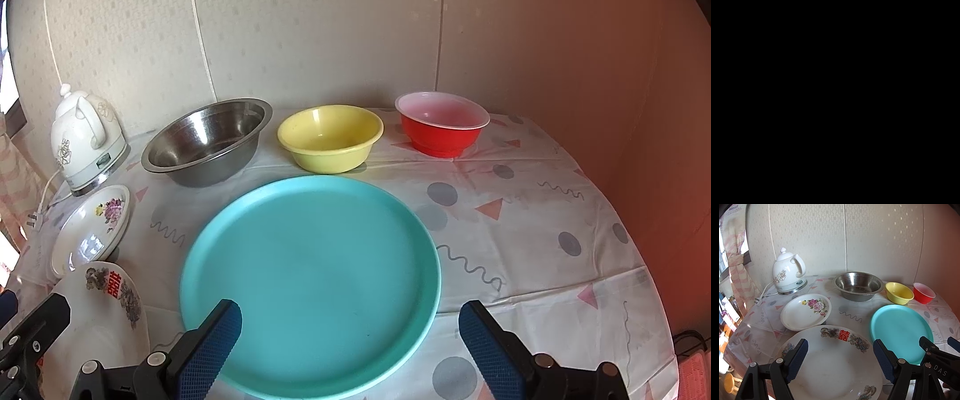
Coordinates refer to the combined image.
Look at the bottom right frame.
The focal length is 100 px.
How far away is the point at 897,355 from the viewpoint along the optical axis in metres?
0.177

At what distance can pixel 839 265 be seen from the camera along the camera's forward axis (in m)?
0.480

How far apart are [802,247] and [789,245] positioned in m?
0.079

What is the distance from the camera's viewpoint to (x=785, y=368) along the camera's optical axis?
0.194ft

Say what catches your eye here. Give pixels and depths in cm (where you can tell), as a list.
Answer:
- stool [729, 382]
- white flowered plate [806, 311]: 30.3 cm
- white ceramic kettle [788, 273]: 35.4 cm
- teal plate [901, 332]: 22.5 cm

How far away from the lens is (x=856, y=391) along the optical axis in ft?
0.388

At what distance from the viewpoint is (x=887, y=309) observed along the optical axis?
0.292m

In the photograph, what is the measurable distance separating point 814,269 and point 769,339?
399mm

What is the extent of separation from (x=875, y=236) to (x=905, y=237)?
0.158 m

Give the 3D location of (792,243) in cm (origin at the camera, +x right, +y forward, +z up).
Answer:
(-23.4, 41.5, 30.4)

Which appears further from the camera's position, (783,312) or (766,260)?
(766,260)

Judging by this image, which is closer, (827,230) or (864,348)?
(864,348)

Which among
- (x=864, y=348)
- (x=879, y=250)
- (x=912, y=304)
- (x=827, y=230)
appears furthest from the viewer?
(x=879, y=250)

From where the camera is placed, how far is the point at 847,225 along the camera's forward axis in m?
0.353

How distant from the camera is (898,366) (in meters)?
0.059

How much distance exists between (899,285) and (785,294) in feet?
1.556

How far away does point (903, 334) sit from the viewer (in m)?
0.219

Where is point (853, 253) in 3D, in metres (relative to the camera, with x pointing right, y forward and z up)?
(0.063, 0.435, 0.229)
